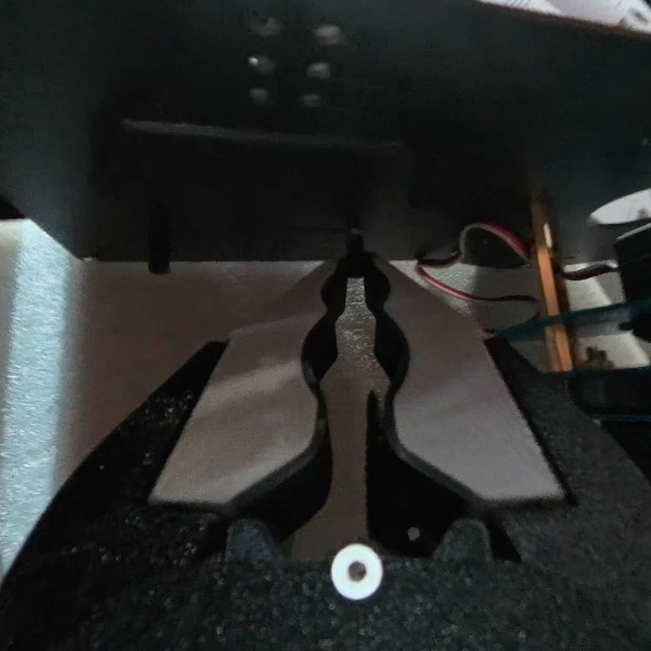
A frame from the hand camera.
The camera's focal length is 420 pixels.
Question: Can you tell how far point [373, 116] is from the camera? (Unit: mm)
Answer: 85 mm

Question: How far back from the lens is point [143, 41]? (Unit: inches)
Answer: 2.6 in

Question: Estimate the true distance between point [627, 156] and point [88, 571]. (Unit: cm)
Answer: 14.2 cm

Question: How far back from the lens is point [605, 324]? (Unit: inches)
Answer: 5.0 in

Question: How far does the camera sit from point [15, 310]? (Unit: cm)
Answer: 15.7 cm

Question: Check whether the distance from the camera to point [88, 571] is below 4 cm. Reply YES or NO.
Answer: NO

